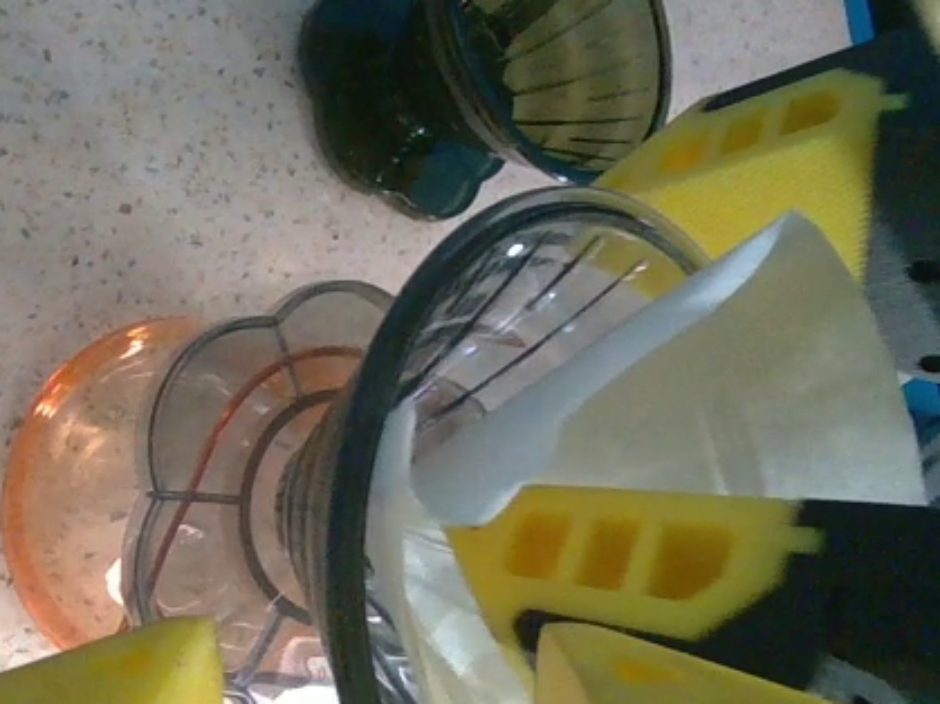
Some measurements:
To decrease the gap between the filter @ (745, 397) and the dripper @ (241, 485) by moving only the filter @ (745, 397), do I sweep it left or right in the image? left
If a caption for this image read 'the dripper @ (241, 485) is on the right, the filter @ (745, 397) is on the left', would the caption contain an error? yes
